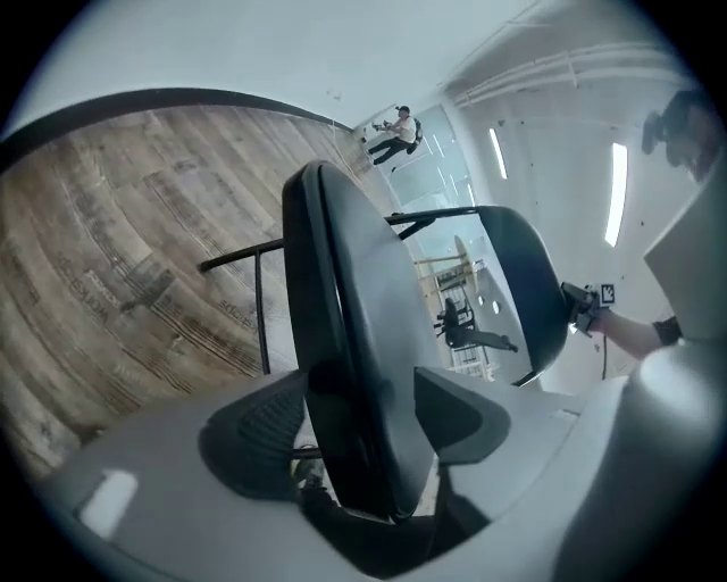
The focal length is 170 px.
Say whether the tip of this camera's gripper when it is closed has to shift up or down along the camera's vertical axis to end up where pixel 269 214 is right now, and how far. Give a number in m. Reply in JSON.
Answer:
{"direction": "up", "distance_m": 0.321}

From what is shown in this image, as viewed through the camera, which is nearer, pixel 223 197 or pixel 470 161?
pixel 223 197

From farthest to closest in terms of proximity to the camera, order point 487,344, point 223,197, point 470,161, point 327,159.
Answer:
1. point 470,161
2. point 487,344
3. point 327,159
4. point 223,197

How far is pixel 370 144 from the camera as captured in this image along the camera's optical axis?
143.74 inches

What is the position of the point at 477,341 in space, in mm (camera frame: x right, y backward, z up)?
(1287, -1642, -607)

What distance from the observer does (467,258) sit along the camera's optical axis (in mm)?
1242

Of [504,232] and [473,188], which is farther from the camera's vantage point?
[473,188]

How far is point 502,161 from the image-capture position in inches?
104.23

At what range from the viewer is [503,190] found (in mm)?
3587

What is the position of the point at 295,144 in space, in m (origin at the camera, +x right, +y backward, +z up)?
(-0.410, -0.853, 0.891)

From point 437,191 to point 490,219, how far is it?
482.5cm

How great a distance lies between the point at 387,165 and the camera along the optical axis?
3.903m

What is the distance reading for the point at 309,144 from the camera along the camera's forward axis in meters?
1.013

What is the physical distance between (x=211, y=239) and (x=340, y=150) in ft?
6.122

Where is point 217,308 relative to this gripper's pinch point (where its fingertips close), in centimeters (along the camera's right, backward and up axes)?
(-34.7, -22.4, 0.2)

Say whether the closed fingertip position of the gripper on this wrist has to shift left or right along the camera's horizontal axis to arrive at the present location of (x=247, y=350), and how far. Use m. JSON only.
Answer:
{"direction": "left", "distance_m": 0.292}

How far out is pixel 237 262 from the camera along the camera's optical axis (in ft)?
1.352

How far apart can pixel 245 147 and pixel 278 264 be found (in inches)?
21.33

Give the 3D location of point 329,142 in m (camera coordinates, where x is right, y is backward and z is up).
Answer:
(-0.316, -1.409, 1.452)

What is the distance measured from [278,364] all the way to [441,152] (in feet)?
17.316

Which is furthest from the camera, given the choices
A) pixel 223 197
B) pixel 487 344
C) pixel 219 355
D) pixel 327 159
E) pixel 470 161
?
pixel 470 161

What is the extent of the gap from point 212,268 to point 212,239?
84 millimetres

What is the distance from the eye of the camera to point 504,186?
3.511m

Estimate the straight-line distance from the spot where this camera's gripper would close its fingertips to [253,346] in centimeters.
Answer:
40.7

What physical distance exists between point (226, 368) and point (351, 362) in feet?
1.329

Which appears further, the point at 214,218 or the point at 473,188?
the point at 473,188

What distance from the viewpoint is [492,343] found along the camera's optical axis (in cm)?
159.2
